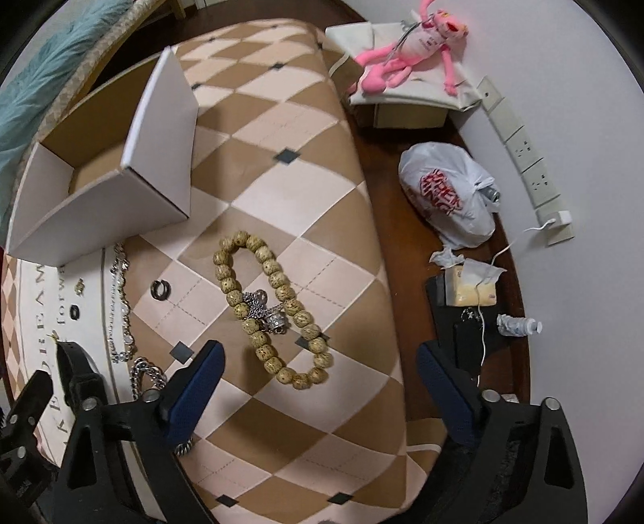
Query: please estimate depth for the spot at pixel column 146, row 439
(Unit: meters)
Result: roughly 0.045 m
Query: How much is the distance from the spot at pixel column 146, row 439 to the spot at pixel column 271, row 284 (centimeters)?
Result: roughly 10.6 cm
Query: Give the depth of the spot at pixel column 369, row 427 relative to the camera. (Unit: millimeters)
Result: roughly 129 mm
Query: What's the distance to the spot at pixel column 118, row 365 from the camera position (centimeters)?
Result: roughly 13.0 cm
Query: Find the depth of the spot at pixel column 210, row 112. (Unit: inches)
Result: roughly 6.4 in
